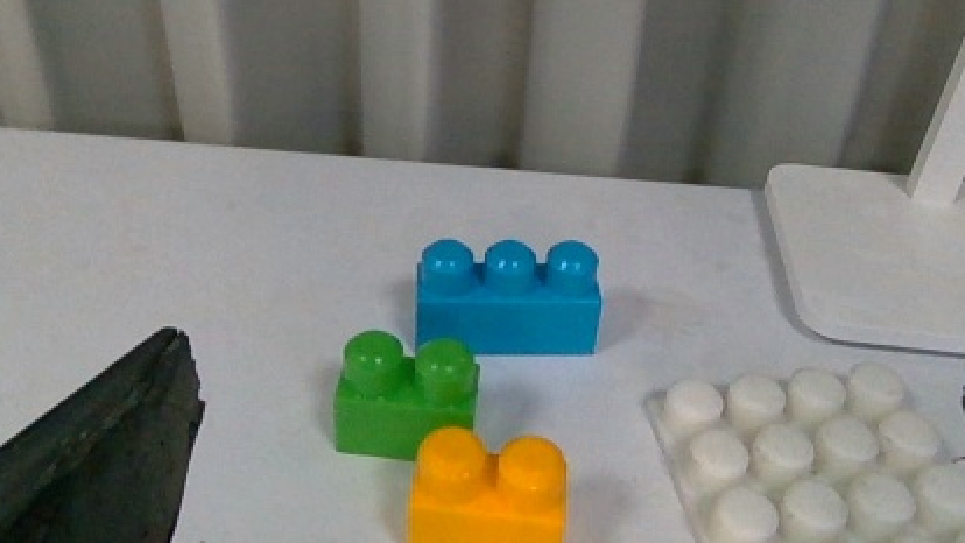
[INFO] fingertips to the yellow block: 0.291 m
